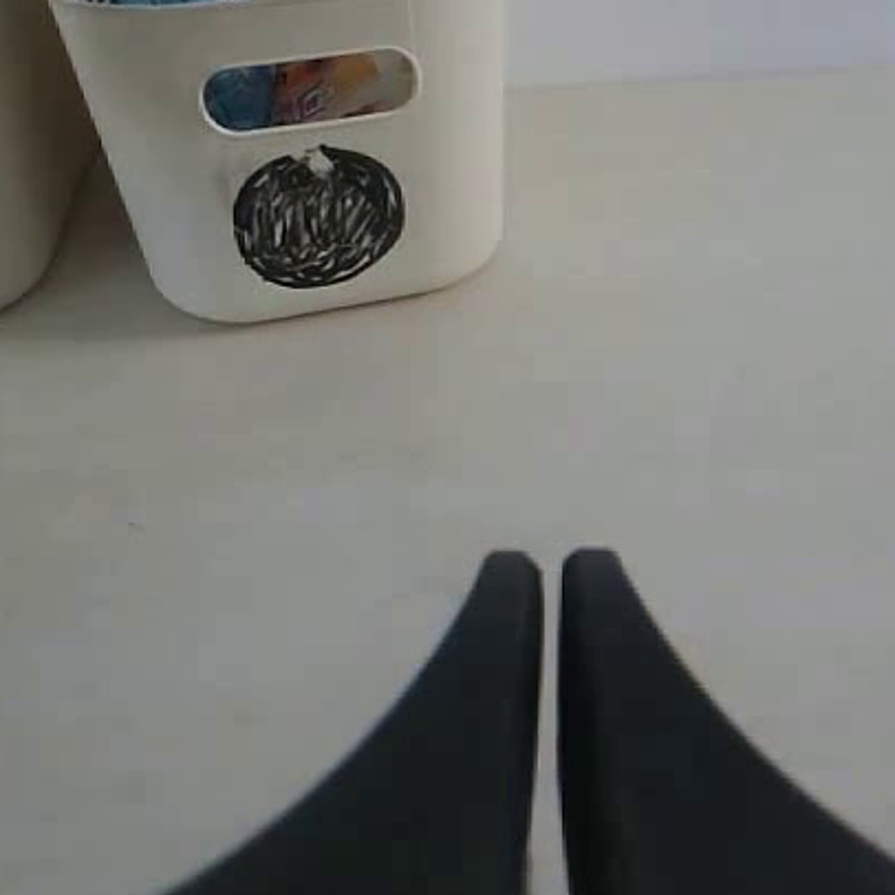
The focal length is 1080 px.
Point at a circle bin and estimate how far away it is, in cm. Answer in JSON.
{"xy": [380, 206], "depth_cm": 44.4}
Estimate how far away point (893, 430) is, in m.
0.406
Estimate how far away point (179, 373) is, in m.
0.443
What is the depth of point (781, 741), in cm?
30.4
